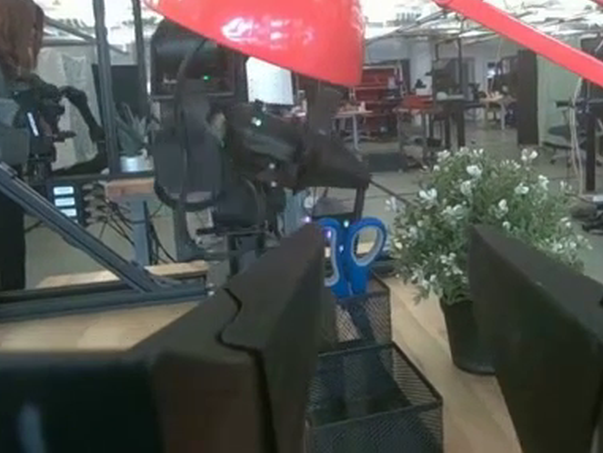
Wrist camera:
Should the TCP slide left or right to align with the blue-handled scissors?
Options: right | left

left

Teleop check: in the wrist view, should I jog up or down to line up with the blue-handled scissors, and how far?
Options: down by 20 cm | up by 20 cm

down by 20 cm

After going 61 cm forward, am I still short of the blue-handled scissors?
Options: Yes | No

No

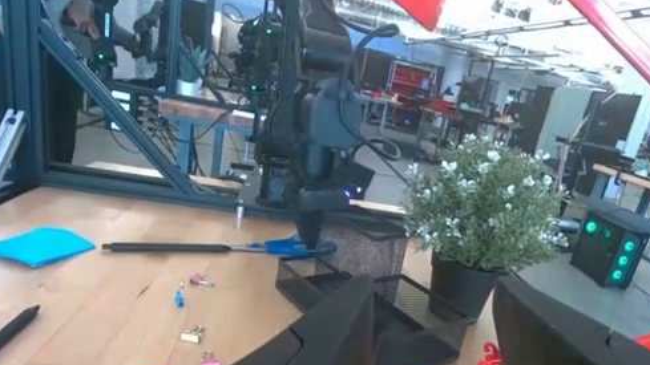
Teleop check: in the wrist view, should I jog up or down to line up with the organizer at (x=408, y=344), and how far?
Options: up by 18 cm | down by 18 cm

down by 18 cm

After going 39 cm forward, am I still short of the organizer at (x=408, y=344)?
Options: Yes | No

No

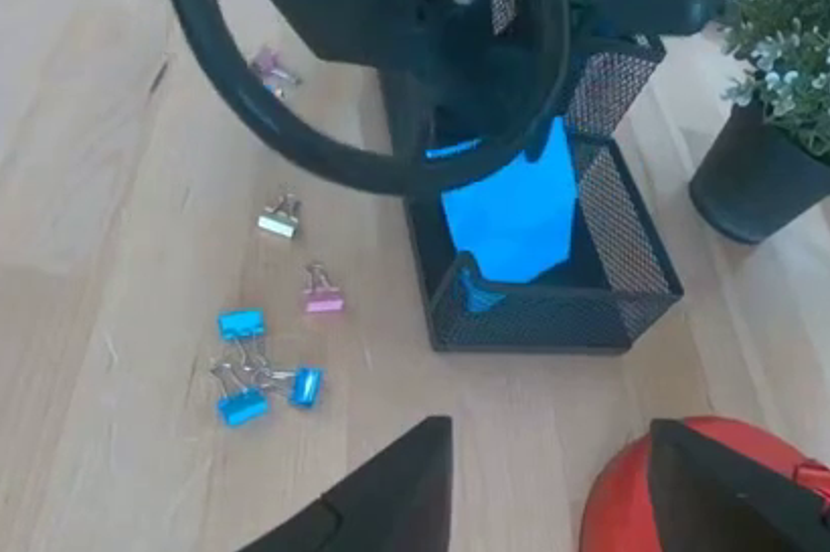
After going 7 cm forward, am I still short of the tiny clip at (x=324, y=300)?
Options: No | Yes

Yes

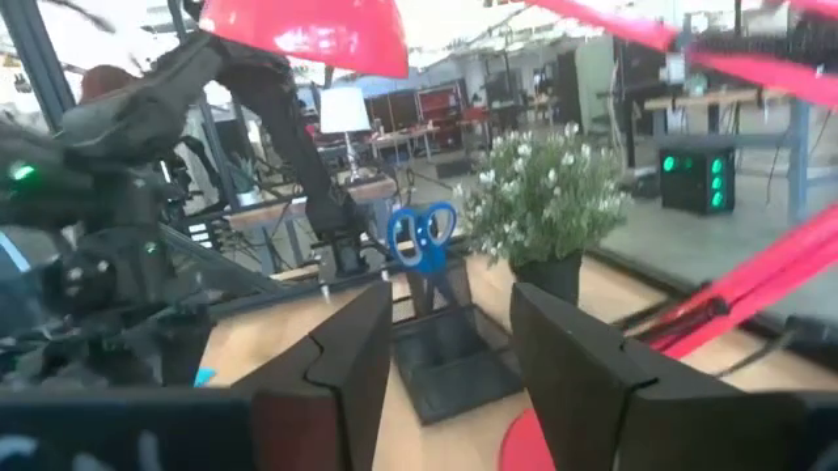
After going 20 cm forward, am I still short of the blue-handled scissors?
Options: Yes | No

Yes

